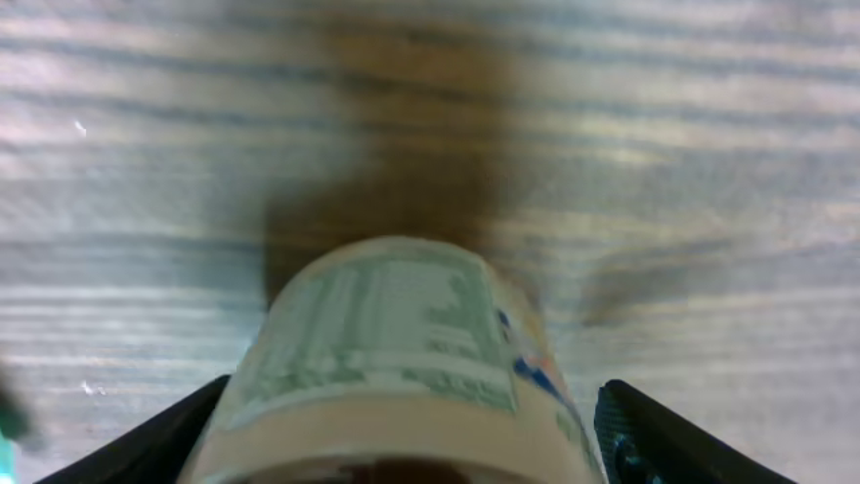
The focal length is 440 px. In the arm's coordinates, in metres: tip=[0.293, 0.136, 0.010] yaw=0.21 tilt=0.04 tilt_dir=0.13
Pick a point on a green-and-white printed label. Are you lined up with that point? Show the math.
Green-and-white printed label: at (383, 328)
Spot straight below the gripper: (423, 347)
Gap right in the picture ≈ -0.008 m
Gap up in the picture ≈ 0.031 m
Picture right, in the arm's axes = (cos(yaw), sin(yaw)) = (cos(0.21), sin(0.21)) = (0.978, 0.208)
Picture up, in the arm's axes = (-sin(yaw), cos(yaw)) = (-0.208, 0.978)
Move = gap right × picture right + gap up × picture up = -0.008 × (0.978, 0.208) + 0.031 × (-0.208, 0.978) = (-0.014, 0.029) m
New position = tip + move = (0.293, 0.136) + (-0.014, 0.029) = (0.279, 0.165) m
Distance to move = √((-0.014)² + 0.029²) = 0.032 m
Lined up (within 0.02 m)? 0.032 ≥ 0.02, so no
